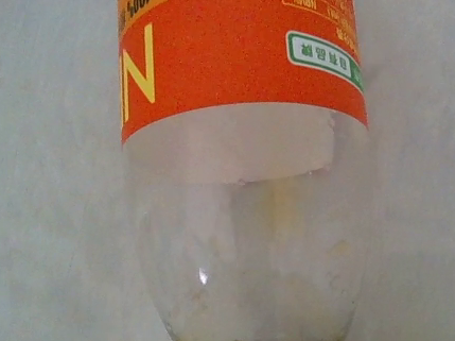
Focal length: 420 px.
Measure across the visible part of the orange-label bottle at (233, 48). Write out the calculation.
True size ≈ 5.1 cm
Edges: (120, 52), (357, 45)
Apparent size = √((357 − 120)² + (52 − 45)²) = 237 px
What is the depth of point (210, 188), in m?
0.074
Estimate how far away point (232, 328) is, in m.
0.073
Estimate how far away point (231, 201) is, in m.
0.073
